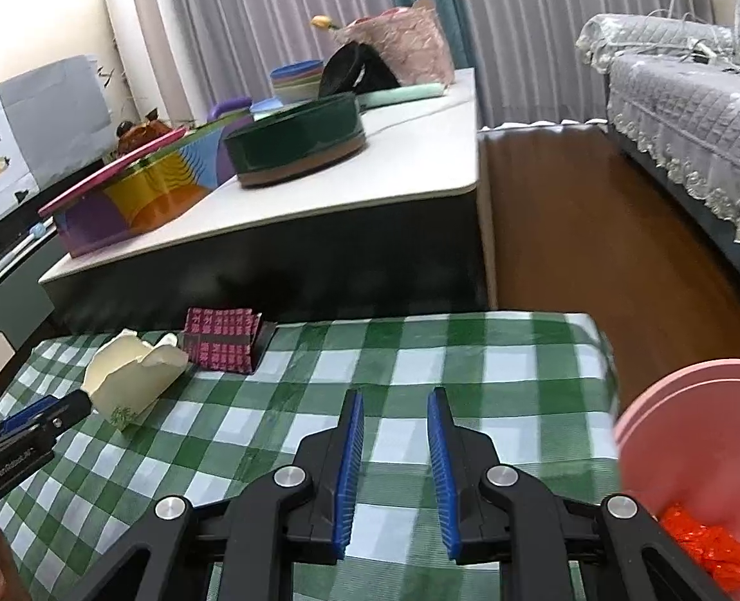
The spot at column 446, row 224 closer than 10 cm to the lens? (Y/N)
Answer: N
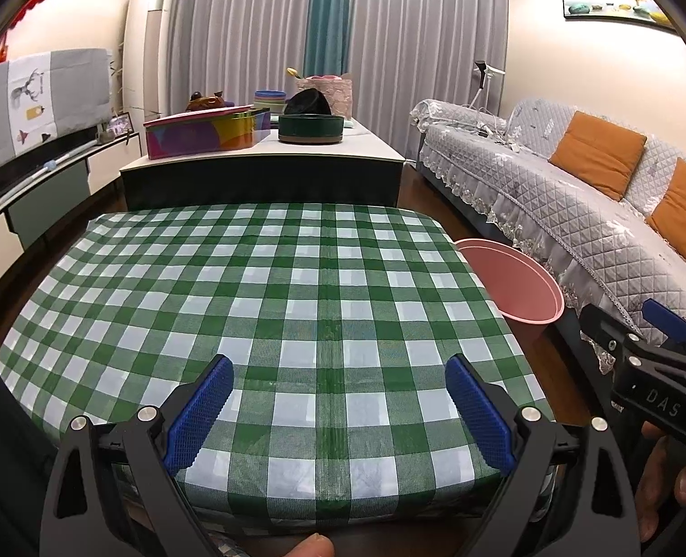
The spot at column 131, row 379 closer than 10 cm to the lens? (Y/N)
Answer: N
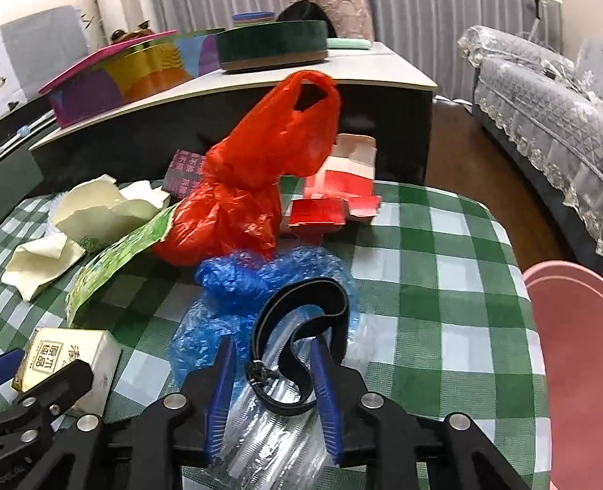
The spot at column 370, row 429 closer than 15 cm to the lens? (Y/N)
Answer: Y
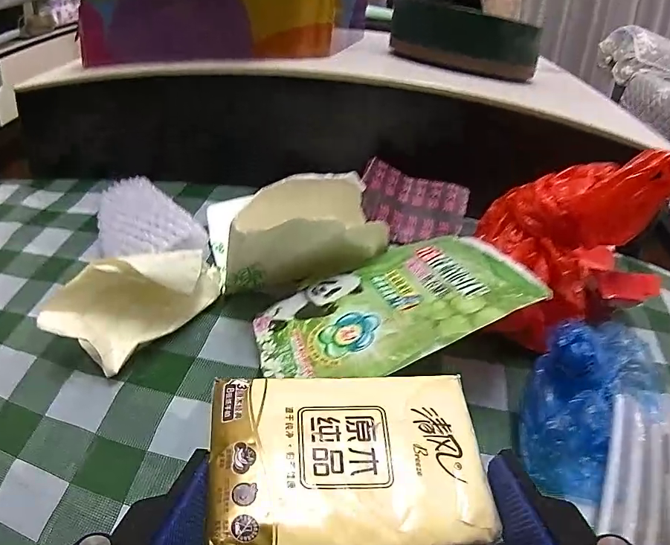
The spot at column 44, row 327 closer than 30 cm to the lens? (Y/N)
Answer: Y
